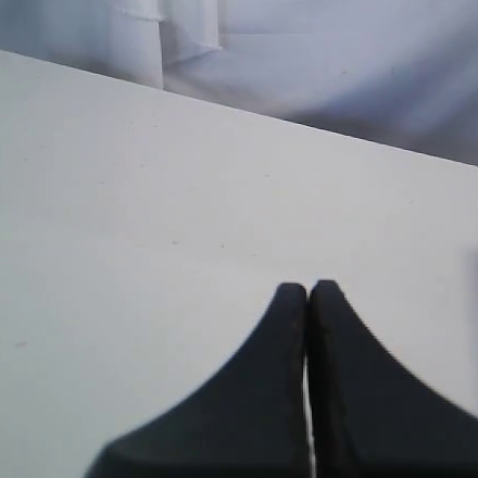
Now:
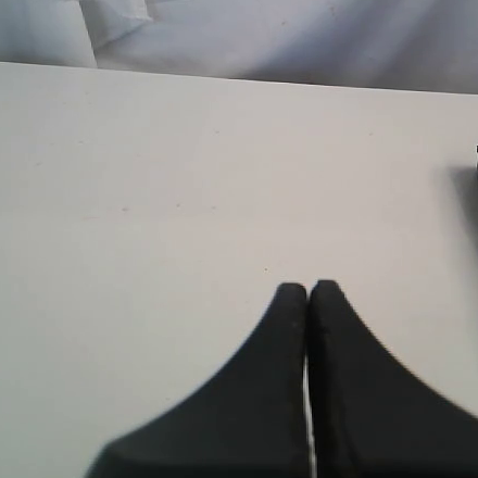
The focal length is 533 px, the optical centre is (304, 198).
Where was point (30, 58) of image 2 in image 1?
[104, 66]
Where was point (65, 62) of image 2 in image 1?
[136, 77]
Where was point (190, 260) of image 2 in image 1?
[227, 304]
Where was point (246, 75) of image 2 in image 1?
[299, 117]
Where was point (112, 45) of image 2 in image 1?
[180, 65]
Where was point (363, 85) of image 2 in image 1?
[409, 143]
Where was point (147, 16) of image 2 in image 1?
[217, 45]
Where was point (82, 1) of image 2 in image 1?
[161, 23]
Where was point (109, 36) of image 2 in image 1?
[178, 56]
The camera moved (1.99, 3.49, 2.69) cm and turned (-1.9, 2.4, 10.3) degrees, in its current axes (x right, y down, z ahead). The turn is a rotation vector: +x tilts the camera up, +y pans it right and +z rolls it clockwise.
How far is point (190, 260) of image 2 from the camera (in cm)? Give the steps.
In image 1: (227, 304)
Lens distortion: small
Corrected for the turn = (227, 304) rotated by (1.9, -2.4, -10.3) degrees = (223, 300)
Shift in y = 300 - 260 = 40 px
Pixels from centre = 300 - 198 = 102 px
Depth = (focal length * move down - pixels from centre * move ahead) / shift = (533 * 3.49 - 102 * 2.69) / 40 = (1860.17 - 274.38) / 40 = 1585.79 / 40 = 39.6 cm
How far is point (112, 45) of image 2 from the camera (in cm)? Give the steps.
In image 1: (180, 65)
Lens distortion: small
Corrected for the turn = (180, 65) rotated by (1.9, -2.4, -10.3) degrees = (131, 71)
Shift in y = 71 - 45 = 26 px
Pixels from centre = 71 - 198 = -127 px
Depth = (focal length * move down - pixels from centre * move ahead) / shift = (533 * 3.49 - (-127) * 2.69) / 26 = (1860.17 - (-341.63)) / 26 = 2201.8 / 26 = 84.7 cm
